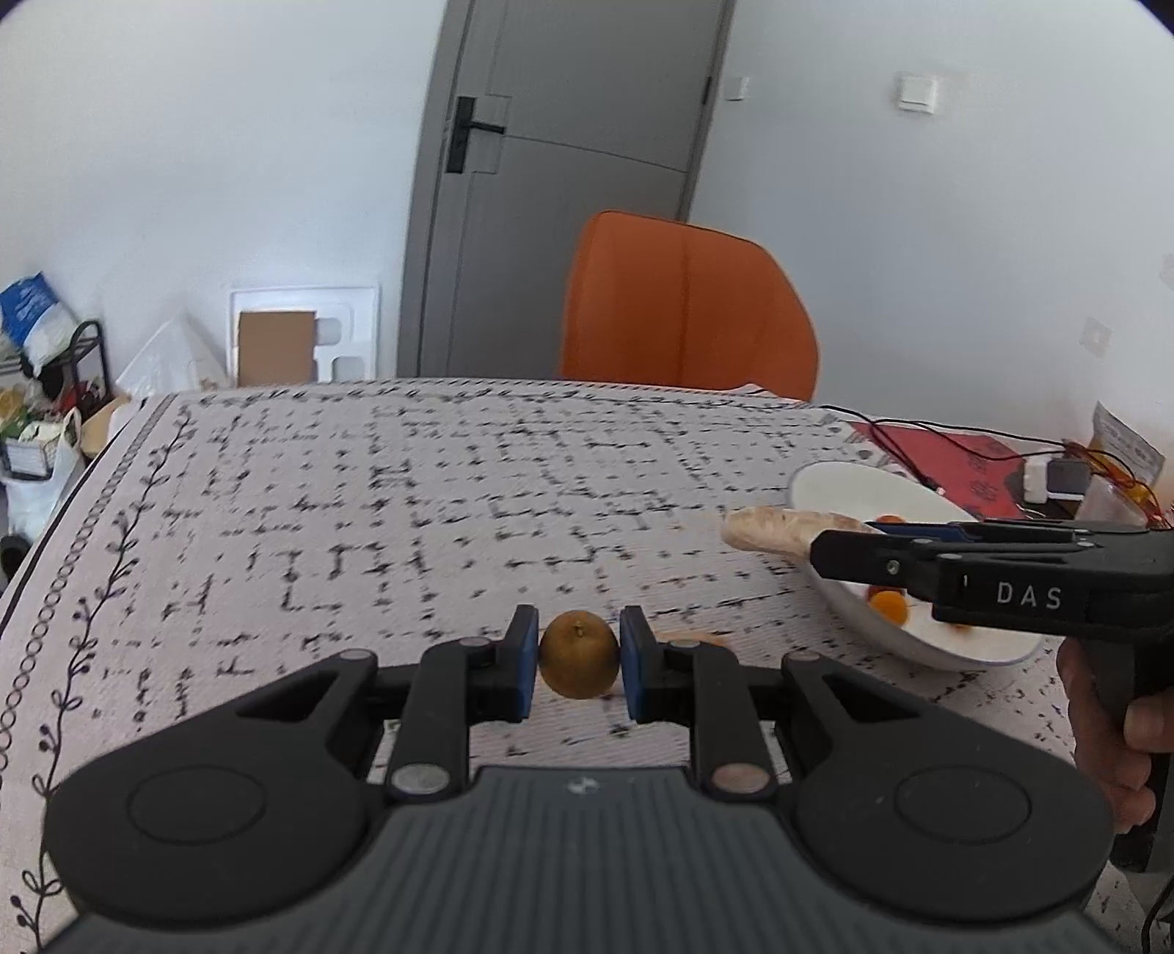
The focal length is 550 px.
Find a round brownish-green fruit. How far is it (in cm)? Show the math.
Position in the image: (577, 650)
Edges: (579, 610), (579, 698)
Apparent span = 698 − 610 = 88 px
Actual span ≈ 2.2 cm
Distance from the camera = focal length × actual span / apparent span = 550 × 2.2 / 88 = 13.8 cm
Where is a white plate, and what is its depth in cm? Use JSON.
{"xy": [858, 492], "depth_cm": 37.4}
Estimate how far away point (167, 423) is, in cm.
32.2
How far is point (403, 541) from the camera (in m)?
0.274
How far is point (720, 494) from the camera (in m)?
0.375
